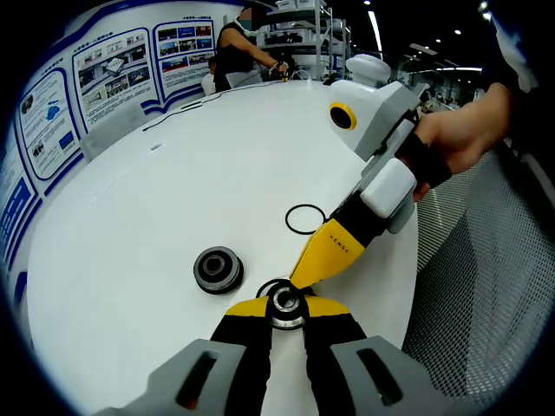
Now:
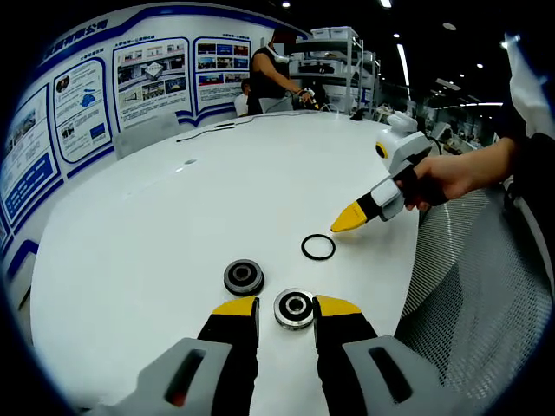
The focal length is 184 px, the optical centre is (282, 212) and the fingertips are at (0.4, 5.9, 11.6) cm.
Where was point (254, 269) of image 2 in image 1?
[229, 258]
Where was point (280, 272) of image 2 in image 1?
[262, 257]
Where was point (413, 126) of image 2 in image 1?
[386, 72]
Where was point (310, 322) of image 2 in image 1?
[300, 323]
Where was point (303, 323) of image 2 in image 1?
[294, 323]
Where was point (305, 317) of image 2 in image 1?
[297, 316]
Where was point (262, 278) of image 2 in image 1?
[240, 269]
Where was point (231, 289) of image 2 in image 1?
[203, 287]
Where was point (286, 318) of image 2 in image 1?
[275, 317]
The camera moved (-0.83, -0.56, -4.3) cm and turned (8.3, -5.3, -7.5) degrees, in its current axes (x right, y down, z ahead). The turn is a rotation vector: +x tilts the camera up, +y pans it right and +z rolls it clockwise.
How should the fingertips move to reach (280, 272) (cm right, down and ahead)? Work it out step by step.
In image 1: (262, 257)
Lens distortion: too large to triangulate
Estimated depth ≈ 20.9 cm
Right of the camera ≈ -0.3 cm
Down from the camera ≈ 7.1 cm
Offset = (right, down, depth) − fingertips = (-0.3, 7.1, 20.9) − (0.4, 5.9, 11.6) = (-0.7, 1.2, 9.3) cm
Between the fingers? no
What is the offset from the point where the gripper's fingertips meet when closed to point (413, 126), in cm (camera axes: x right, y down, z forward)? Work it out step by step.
In image 1: (386, 72)
Lens distortion: too large to triangulate
Estimated depth ≈ 17.9 cm
Right of the camera ≈ 17.4 cm
Down from the camera ≈ -11.6 cm
Offset = (right, down, depth) − fingertips = (17.4, -11.6, 17.9) − (0.4, 5.9, 11.6) = (17.0, -17.5, 6.3) cm
Between the fingers? no
